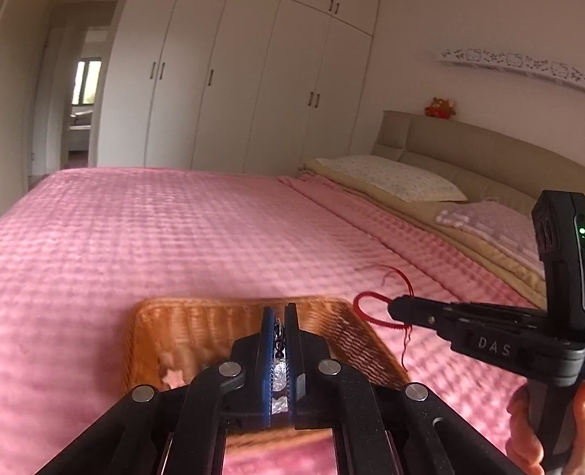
Need depth of the spot at 353,121 from the camera. Give it in m. Leave out the unit. -> 2.38
Find the depth of the spot at 443,102. Give it in m. Leave out the unit. -> 1.50
depth of the spot at 83,420
Give it in m. Leave out the unit. -> 0.17
depth from camera for the spot at 311,11
Give it in m. Leave out the unit. -> 1.73
How far is the spot at 316,96 from me, looking through this camera in m? Leave out the unit. -> 2.11
